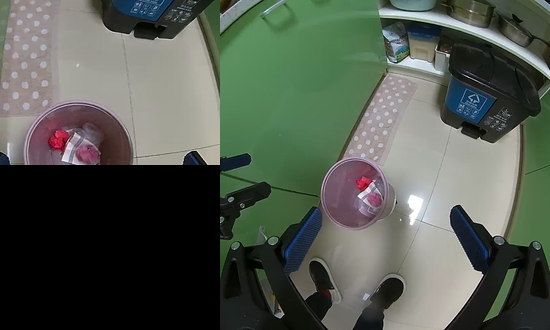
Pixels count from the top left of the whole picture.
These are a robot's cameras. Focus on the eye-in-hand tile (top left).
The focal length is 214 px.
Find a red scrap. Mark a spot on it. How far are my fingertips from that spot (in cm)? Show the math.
Where the fingertips would meet: pixel (96, 152), depth ≈ 13.1 cm
Red scrap: pixel (57, 139), depth ≈ 55.3 cm
Ahead = object depth - fingertip depth = 55.3 - 13.1 = 42.2 cm
Right of the fingertips ≈ -10.2 cm
Down from the fingertips ≈ 7.8 cm
Straight-line distance = √(ahead² + right² + down²) = √(42.2² + (-10.2)² + 7.8²) = 44.1 cm
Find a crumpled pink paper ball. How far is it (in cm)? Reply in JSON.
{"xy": [88, 153], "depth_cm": 55.6}
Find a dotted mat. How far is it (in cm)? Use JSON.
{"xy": [30, 48], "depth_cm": 74.7}
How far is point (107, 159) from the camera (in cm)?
53.1
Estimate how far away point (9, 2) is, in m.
0.71
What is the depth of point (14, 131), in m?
0.65
